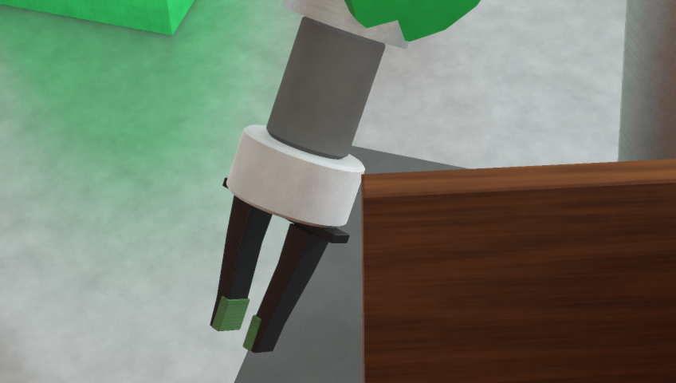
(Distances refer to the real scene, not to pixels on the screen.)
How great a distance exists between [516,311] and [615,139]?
1.99 metres

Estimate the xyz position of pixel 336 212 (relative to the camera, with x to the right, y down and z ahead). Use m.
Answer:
(-0.001, 0.013, 0.712)

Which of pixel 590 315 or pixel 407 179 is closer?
pixel 407 179

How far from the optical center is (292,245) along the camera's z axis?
718mm

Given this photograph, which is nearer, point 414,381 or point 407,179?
point 407,179

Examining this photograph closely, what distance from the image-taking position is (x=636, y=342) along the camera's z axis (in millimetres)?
588

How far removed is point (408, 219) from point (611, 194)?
3.44 inches

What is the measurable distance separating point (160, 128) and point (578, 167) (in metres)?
2.08

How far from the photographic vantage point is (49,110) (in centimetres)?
258.0

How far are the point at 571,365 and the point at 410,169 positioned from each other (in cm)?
58.9

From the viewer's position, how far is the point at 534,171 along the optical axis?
1.673 feet

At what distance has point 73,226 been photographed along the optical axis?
234.6 cm

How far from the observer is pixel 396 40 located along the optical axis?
69.2 centimetres

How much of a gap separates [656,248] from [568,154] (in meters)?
1.95

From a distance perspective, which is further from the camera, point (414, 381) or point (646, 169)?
point (414, 381)

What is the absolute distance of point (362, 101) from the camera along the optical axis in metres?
0.71

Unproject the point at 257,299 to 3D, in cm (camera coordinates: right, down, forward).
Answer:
(-14.9, 20.0, 221.0)

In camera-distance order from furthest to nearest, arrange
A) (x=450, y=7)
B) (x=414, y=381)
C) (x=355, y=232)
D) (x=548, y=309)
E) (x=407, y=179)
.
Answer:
1. (x=355, y=232)
2. (x=450, y=7)
3. (x=414, y=381)
4. (x=548, y=309)
5. (x=407, y=179)

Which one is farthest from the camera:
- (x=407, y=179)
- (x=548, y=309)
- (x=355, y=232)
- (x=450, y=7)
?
(x=355, y=232)

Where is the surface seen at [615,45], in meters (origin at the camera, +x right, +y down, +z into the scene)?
(0.625, -0.330, 2.692)

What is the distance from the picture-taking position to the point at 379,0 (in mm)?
668

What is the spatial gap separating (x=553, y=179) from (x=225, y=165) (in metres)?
1.97

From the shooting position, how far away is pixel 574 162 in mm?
2439
